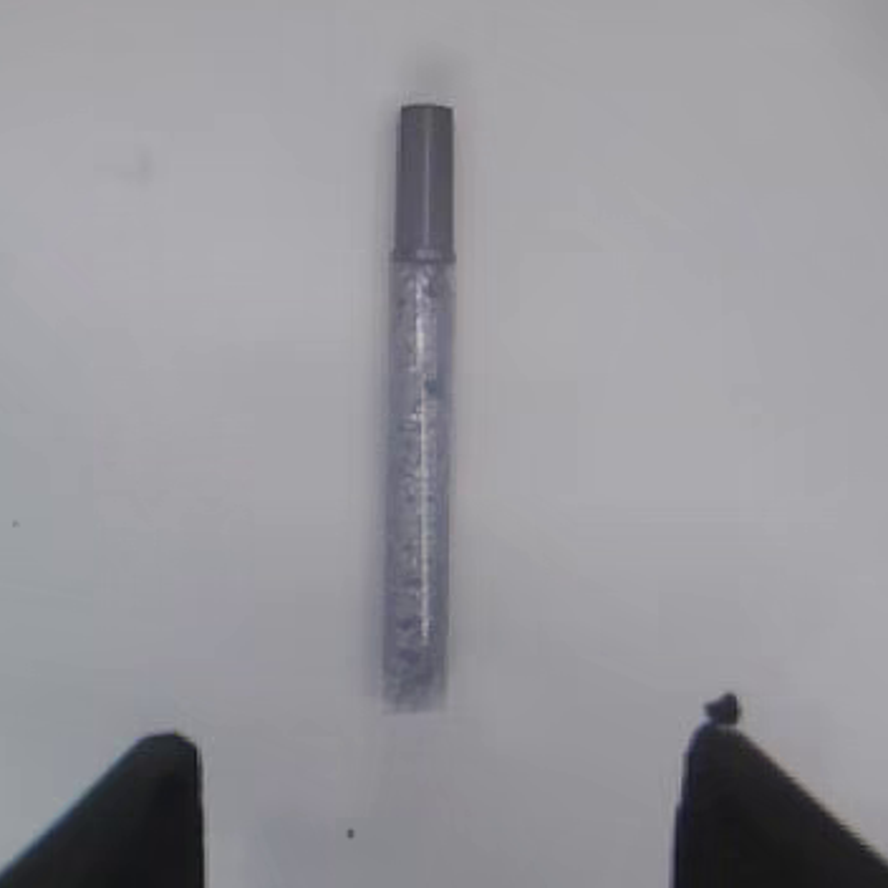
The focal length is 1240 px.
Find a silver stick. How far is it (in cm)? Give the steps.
Pixel: (417, 412)
Edge pixels: (412, 708), (426, 105)
Size in the image = √((426 − 412)² + (708 − 105)²) = 603 px
Physical size ≈ 12.8 cm
Depth = focal length × physical size / size in the image = 1240 × 12.8 / 603 = 26.3 cm
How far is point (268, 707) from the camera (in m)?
0.275
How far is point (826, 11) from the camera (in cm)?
27.4
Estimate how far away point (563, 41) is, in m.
0.270
